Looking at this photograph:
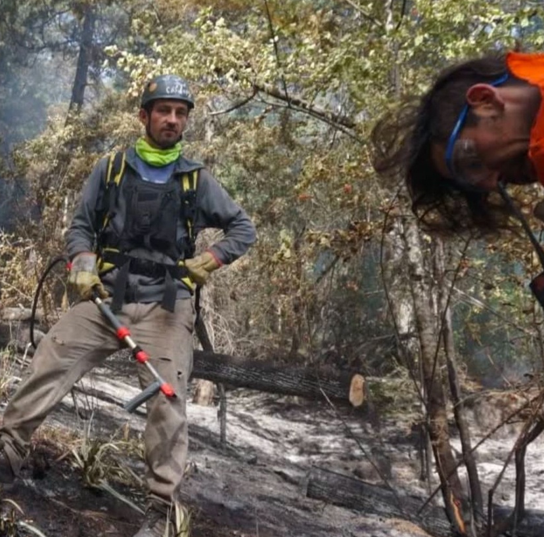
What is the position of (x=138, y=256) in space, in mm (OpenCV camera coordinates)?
(-721, -66, 4106)

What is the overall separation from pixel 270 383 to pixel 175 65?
3380 mm

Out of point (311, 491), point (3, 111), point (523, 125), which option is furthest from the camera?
point (3, 111)

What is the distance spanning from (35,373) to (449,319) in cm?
368

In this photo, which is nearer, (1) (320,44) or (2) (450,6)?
(2) (450,6)

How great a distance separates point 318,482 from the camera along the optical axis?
6.10 metres

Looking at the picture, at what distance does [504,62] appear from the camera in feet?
6.20

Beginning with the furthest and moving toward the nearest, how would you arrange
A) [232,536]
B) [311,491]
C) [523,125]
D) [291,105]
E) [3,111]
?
[3,111]
[291,105]
[311,491]
[232,536]
[523,125]

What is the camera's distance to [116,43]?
815 inches

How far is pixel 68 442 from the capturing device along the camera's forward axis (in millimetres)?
4701

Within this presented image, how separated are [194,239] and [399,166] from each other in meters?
2.48

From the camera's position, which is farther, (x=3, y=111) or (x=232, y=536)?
(x=3, y=111)

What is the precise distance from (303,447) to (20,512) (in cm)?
654

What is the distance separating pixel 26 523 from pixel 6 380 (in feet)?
11.4

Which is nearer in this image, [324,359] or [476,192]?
[476,192]

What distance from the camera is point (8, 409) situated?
3814mm

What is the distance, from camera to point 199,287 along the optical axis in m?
4.23

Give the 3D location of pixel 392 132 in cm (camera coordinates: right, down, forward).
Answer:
(33, -38, 211)

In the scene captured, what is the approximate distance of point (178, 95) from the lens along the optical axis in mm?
4254

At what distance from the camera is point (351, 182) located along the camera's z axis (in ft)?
23.1

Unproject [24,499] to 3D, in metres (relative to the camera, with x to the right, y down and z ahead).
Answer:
(-1.15, 1.07, 3.52)

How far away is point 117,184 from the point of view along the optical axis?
4174mm

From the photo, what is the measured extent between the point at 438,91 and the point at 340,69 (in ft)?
15.4
